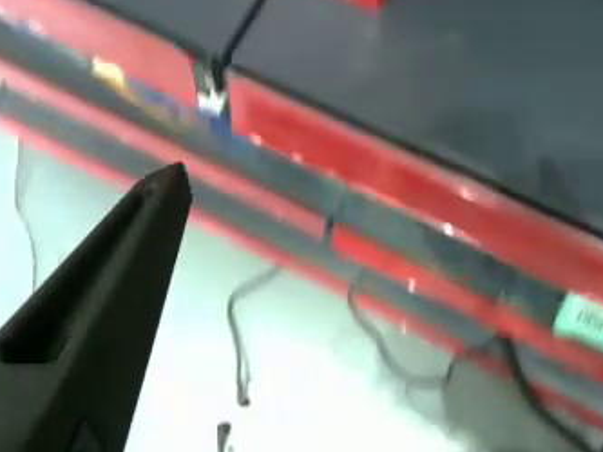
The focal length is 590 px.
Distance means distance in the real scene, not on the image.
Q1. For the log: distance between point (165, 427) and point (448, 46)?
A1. 112.0 centimetres

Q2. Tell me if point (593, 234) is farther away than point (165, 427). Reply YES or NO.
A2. NO

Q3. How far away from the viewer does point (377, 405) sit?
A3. 115.4 centimetres

